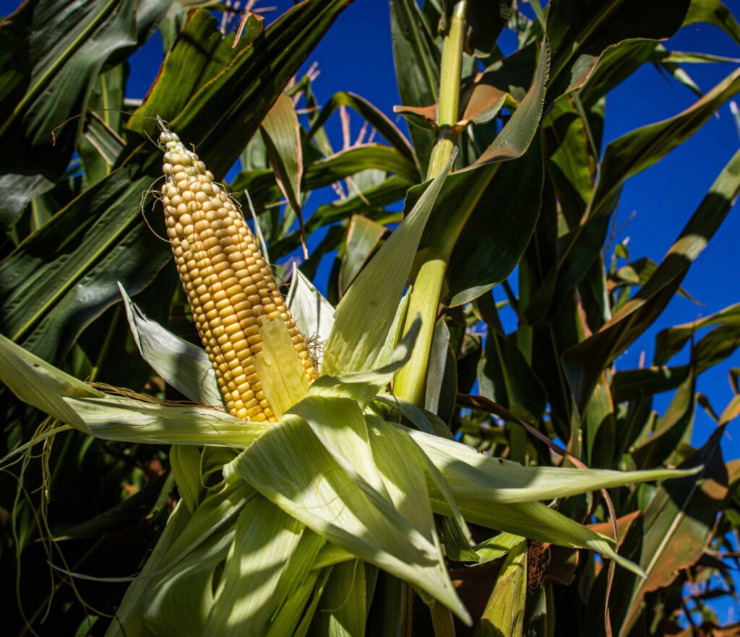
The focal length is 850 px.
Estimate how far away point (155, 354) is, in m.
0.620
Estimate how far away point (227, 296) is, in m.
0.565
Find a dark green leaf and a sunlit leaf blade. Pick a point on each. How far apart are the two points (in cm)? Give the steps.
Dark green leaf: pixel (678, 523), depth ~ 83.9 cm
Sunlit leaf blade: pixel (517, 476), depth ~ 46.9 cm
Difference in the image plane ~ 25.2 cm
Depth difference = 83.9 - 46.9 = 37.0 cm
Straight-line distance = sqrt(difference in the image plane**2 + depth difference**2) = sqrt(25.2**2 + 37.0**2) = 44.8 cm
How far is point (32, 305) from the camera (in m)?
0.708
